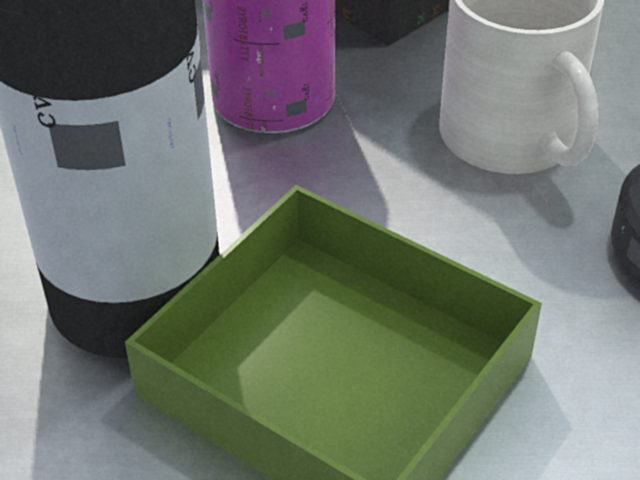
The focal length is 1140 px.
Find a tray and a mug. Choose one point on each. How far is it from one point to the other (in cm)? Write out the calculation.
Tray: at (334, 348), depth: about 54.5 cm
Mug: at (520, 83), depth: about 59.4 cm
Offset across the image: about 16.5 cm
Depth offset = 59.4 - 54.5 = 4.9 cm
Total distance = sqrt(offset across the image^2 + depth offset^2) = sqrt(16.5^2 + 4.9^2) = 17.2 cm
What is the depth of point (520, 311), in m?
0.526
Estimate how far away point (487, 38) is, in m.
0.584
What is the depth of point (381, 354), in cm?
54.3
